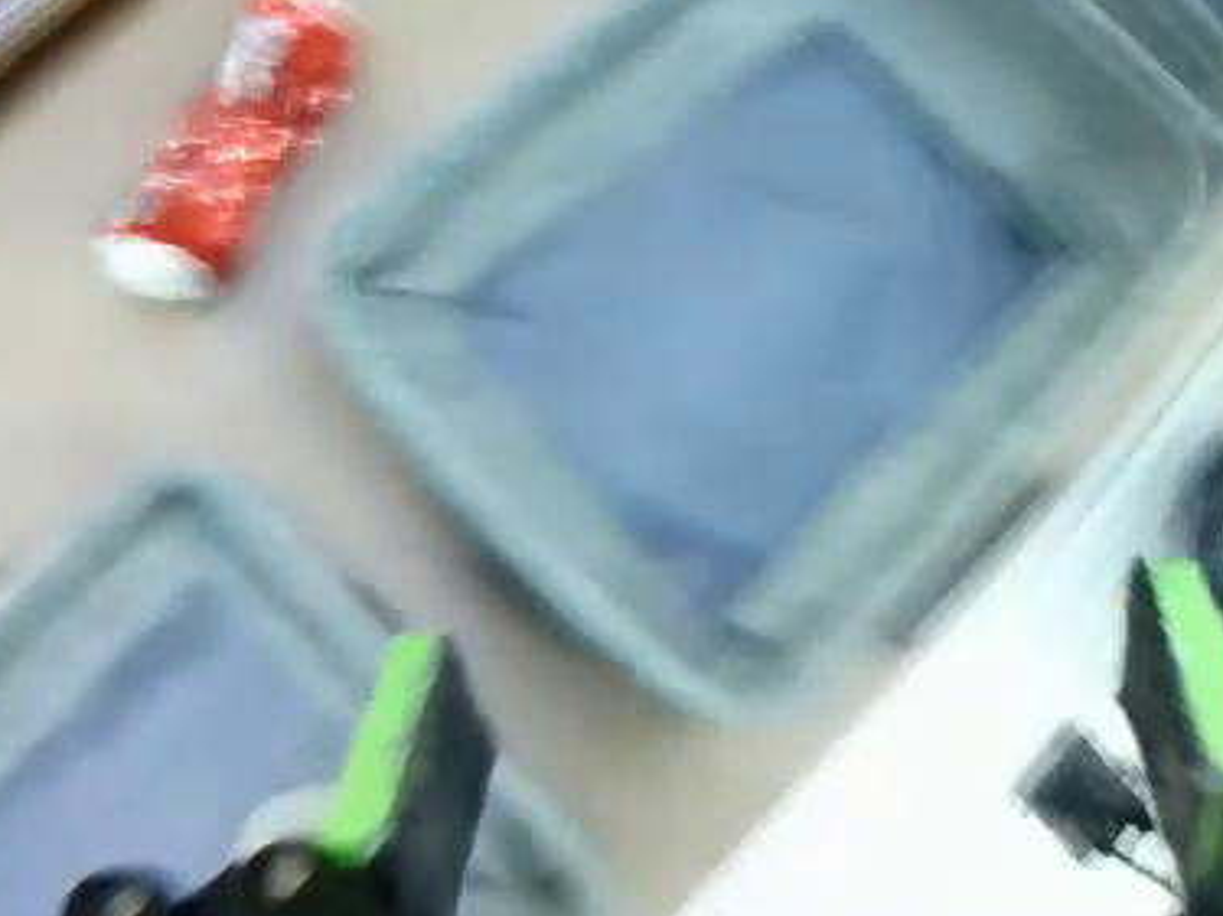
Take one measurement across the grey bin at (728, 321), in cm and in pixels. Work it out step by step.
Real span ~ 22.4 cm
Edge pixels: (562, 47), (1017, 501)
Apparent span = sqrt((1017 - 562)**2 + (501 - 47)**2) = 643 px
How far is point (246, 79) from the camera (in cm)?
41.5
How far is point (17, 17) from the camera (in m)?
0.394
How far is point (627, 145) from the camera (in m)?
0.482
